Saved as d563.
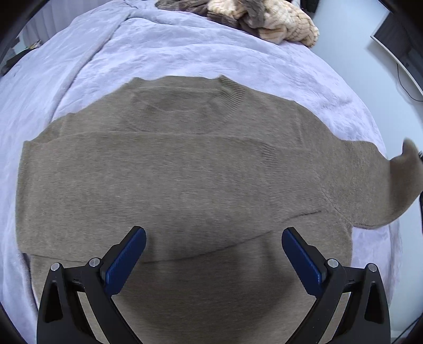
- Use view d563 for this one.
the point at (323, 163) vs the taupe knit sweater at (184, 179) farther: The point at (323, 163).
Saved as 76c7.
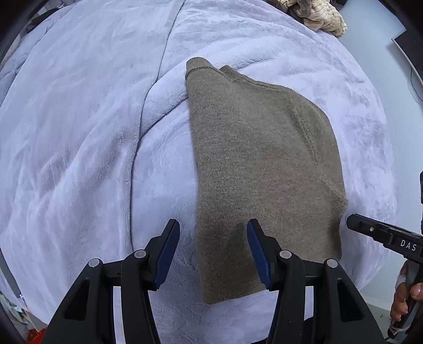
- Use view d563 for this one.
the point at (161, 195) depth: 5 inches.
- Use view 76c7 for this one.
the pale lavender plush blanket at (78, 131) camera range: 7 inches.
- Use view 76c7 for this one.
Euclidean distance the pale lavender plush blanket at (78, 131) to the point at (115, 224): 6 inches.
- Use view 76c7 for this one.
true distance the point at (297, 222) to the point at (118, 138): 9 inches.
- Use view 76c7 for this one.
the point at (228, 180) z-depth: 6 inches.
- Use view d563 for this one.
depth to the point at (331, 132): 8 inches.
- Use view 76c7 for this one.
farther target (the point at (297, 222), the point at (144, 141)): The point at (144, 141).
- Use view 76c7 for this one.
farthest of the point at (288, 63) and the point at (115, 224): The point at (288, 63).
